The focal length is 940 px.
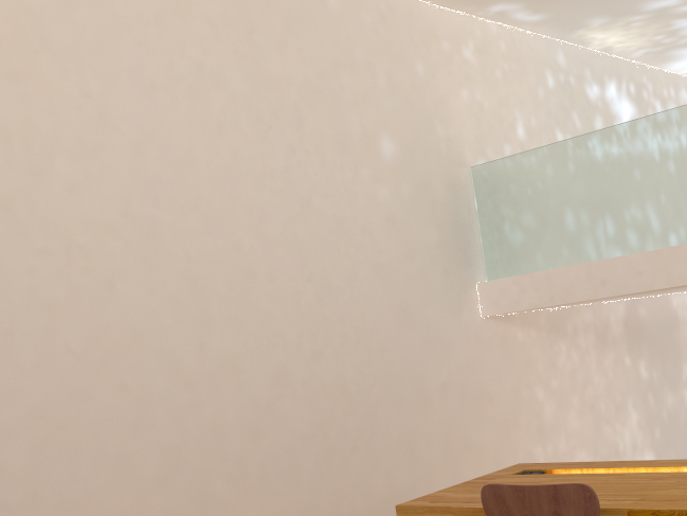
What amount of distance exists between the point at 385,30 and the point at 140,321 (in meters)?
2.61

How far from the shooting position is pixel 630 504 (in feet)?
8.45

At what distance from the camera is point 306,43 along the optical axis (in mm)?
5296

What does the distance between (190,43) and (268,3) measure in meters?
0.64

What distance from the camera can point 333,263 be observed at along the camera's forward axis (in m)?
5.15

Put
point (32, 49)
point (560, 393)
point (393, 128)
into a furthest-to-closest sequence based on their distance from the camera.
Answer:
1. point (560, 393)
2. point (393, 128)
3. point (32, 49)

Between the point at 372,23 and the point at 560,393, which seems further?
the point at 560,393

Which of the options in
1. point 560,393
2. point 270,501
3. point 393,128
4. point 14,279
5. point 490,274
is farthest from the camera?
point 560,393

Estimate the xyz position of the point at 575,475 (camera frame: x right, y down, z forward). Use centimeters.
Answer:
(81, 75, 320)

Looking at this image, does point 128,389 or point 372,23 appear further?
point 372,23

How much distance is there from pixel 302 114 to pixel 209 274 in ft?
3.78

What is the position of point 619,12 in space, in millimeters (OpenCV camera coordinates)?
(2013, -1784, 6896)

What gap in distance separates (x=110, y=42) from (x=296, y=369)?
1.81 meters

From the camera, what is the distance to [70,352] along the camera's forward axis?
3.94 m

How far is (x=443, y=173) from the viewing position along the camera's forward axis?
6.00 m

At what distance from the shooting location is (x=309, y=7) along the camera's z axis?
211 inches

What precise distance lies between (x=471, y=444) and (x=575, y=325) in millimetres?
1585

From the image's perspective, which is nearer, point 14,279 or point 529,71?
point 14,279

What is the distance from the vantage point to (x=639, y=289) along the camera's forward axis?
529 cm

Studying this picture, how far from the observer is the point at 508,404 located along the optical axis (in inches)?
240

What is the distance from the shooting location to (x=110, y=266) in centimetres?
415

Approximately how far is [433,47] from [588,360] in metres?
2.58

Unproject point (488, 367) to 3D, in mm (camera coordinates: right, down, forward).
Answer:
(938, 705, 6016)
